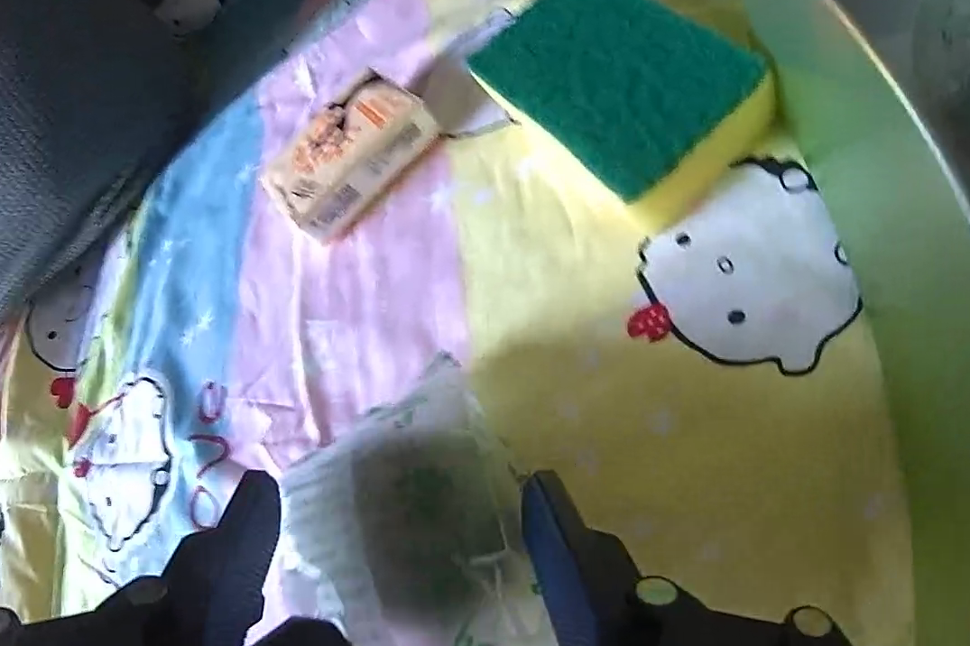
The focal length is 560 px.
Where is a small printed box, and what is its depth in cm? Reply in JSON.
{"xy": [378, 128], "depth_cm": 20.7}
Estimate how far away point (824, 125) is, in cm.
9.8
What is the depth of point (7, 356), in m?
0.420
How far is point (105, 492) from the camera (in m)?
0.283
